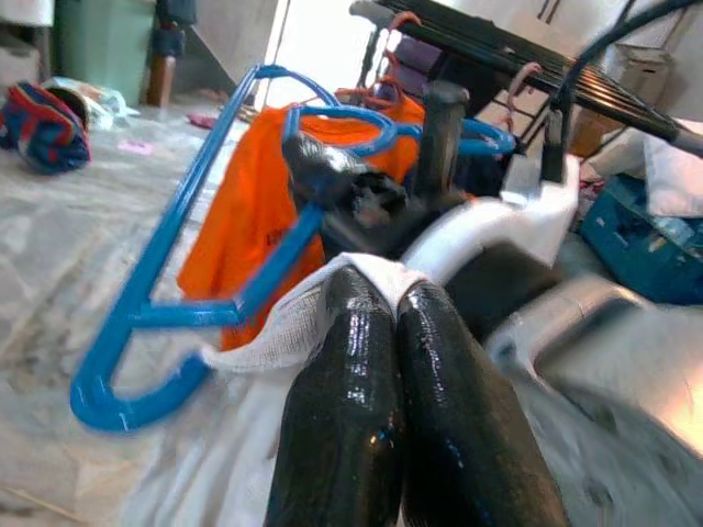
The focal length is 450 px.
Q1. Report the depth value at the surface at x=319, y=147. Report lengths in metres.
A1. 0.209 m

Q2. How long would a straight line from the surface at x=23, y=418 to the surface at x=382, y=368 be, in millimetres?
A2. 1073 mm

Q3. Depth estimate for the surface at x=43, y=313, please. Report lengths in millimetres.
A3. 1042 mm

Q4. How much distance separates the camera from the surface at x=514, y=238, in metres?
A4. 0.150 m

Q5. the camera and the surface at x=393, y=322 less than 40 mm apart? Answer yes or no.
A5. no

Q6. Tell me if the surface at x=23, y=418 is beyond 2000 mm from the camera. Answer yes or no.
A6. no

